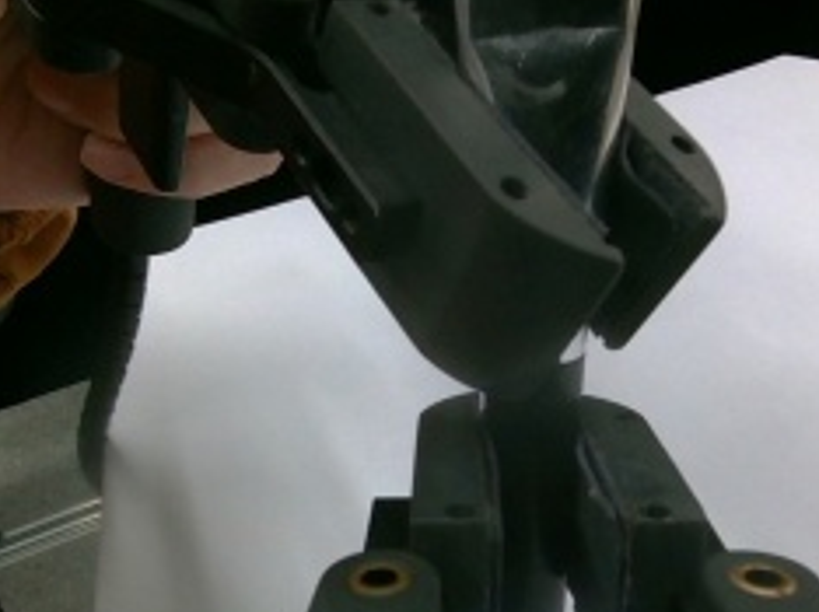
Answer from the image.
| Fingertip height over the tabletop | 10 centimetres |
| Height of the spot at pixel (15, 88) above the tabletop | 15 centimetres |
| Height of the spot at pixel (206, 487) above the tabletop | 0 centimetres |
